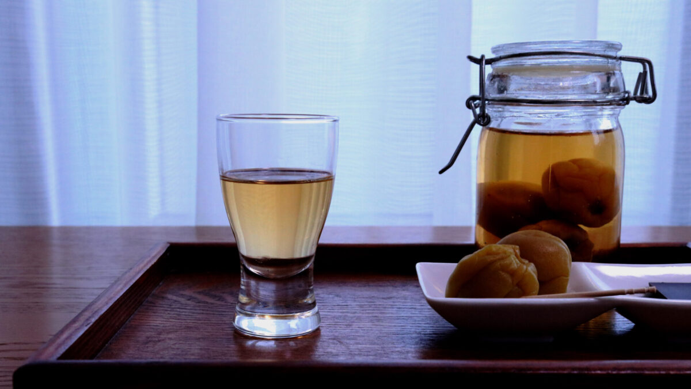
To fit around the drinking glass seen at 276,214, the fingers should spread 0.043 meters.
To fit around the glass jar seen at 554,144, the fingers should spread 0.068 meters.
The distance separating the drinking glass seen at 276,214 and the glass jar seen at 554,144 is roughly 0.141 meters.
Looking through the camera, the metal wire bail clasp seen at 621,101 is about 0.499 meters away.
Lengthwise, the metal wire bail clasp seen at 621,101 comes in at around 0.094 meters.
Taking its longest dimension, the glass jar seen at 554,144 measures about 0.103 meters.
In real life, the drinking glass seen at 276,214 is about 0.095 meters long.
